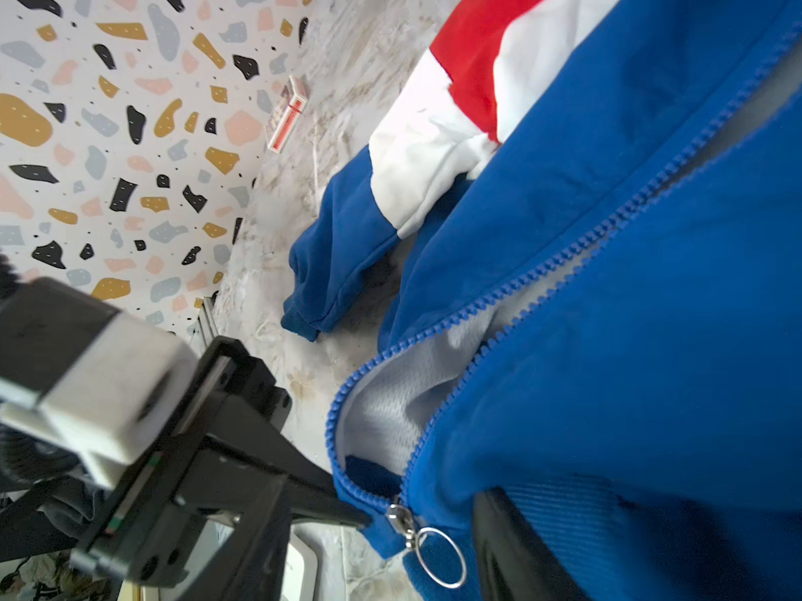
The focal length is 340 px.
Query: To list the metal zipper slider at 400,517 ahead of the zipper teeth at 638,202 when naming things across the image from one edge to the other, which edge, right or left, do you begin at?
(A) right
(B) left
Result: B
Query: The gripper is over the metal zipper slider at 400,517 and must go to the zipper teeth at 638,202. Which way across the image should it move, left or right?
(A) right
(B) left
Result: A
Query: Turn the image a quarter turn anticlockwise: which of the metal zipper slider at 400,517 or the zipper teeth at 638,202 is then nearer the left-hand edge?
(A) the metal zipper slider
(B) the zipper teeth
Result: B
